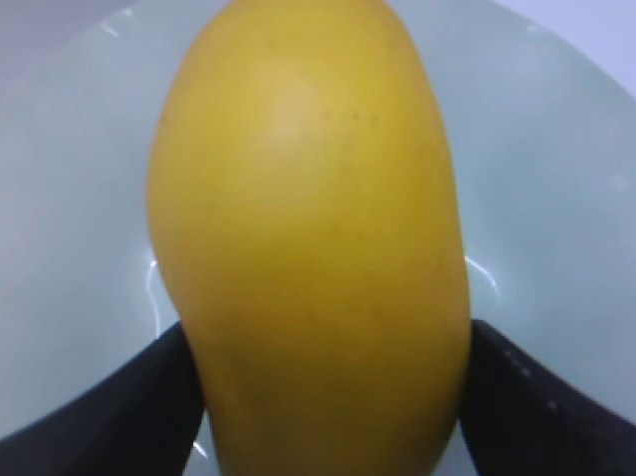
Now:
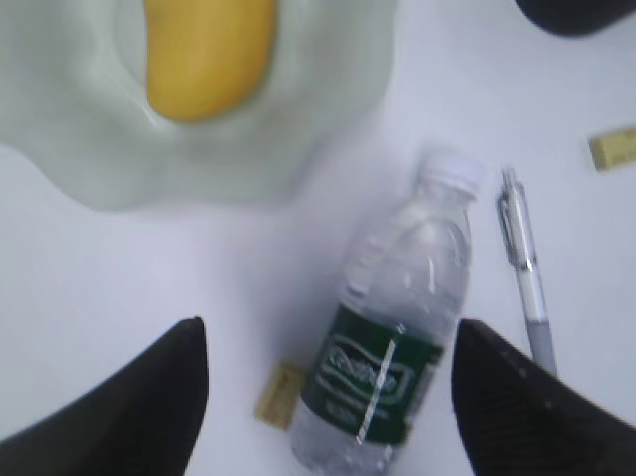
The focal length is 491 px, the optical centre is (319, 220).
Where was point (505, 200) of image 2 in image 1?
out of view
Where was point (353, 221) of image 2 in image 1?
out of view
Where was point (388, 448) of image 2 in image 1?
out of view
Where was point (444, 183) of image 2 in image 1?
out of view
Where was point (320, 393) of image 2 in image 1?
out of view
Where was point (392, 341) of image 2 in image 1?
out of view
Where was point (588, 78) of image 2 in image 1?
out of view
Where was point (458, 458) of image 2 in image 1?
out of view
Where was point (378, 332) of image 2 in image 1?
out of view
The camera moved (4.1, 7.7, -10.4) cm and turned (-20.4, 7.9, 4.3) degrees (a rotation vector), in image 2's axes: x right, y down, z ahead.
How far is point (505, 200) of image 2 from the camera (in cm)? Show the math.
Match in image 1: out of view, so can't triangulate
Depth by eye ≈ 29.3 cm
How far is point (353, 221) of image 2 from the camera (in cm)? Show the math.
Match in image 1: out of view, so can't triangulate
Depth by eye ≈ 28.6 cm
